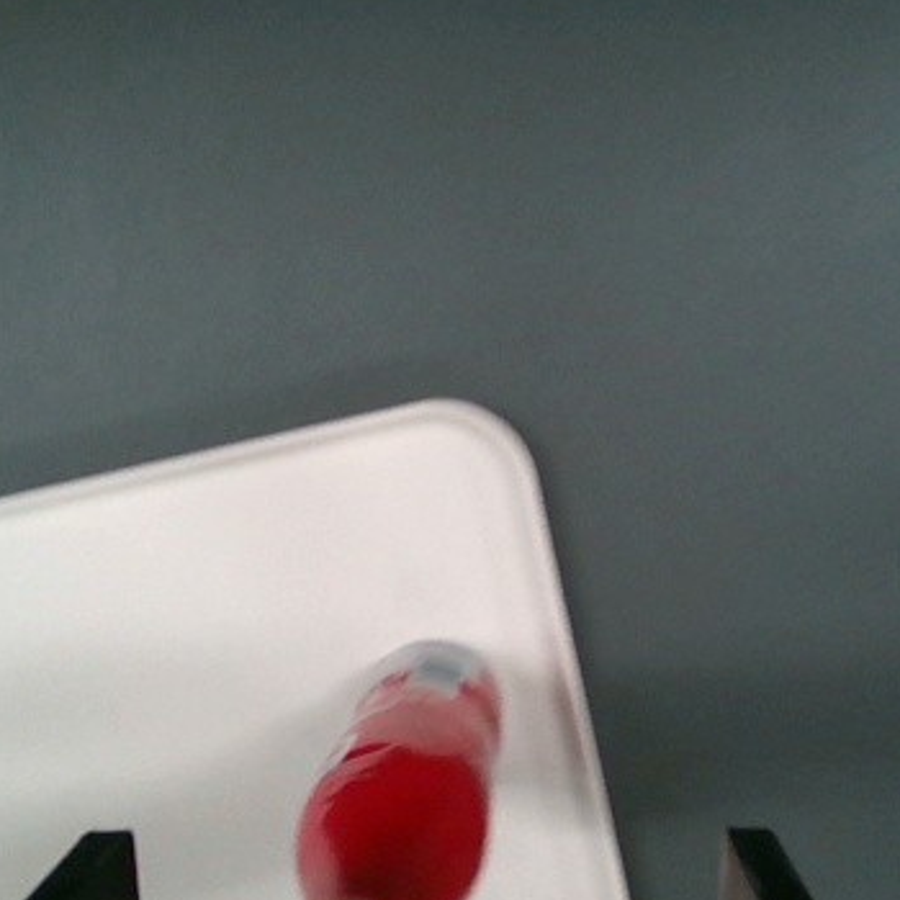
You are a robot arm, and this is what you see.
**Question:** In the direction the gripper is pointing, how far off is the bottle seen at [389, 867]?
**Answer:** 3.4 cm.

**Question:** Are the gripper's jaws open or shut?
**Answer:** Open

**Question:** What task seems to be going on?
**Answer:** A gripper seems to be picking up or placing a red object on a white tray.

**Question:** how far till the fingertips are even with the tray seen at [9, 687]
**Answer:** 15.0 cm.

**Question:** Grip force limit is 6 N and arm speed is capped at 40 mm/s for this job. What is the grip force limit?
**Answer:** The grip force limit is 6 N.

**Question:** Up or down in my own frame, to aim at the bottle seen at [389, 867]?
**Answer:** Down.

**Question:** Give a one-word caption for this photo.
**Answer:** Gripping

